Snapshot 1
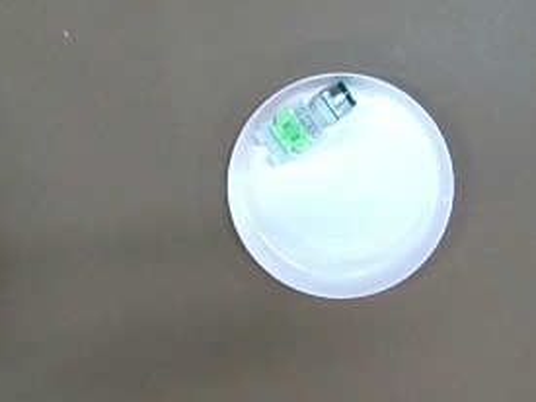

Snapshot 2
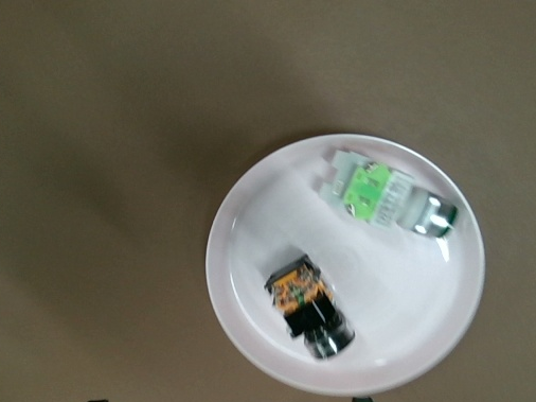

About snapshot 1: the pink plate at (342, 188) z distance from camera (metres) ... 0.630
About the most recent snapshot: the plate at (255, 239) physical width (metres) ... 0.185
